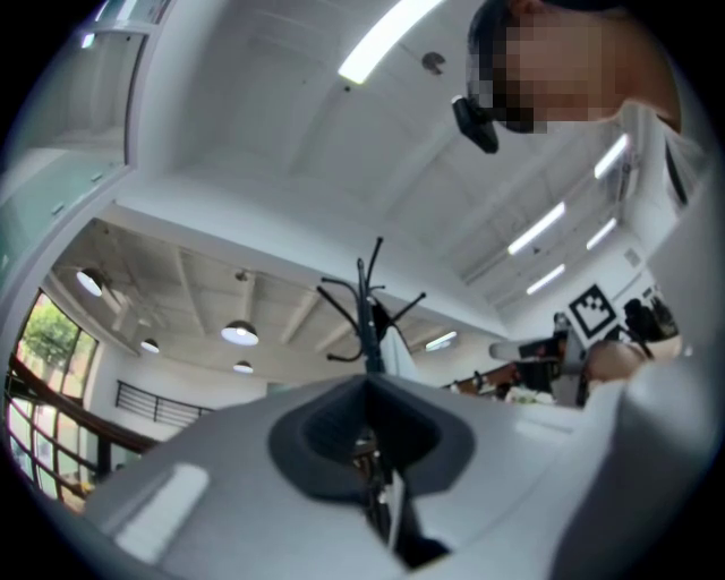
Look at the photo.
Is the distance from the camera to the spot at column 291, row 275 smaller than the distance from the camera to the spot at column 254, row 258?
No

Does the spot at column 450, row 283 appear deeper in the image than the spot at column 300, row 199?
Yes

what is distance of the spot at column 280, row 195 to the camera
1.54 m

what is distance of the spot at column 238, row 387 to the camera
4.07 m

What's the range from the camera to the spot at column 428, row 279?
2.51 m

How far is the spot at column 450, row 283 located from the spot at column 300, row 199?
2.86 m

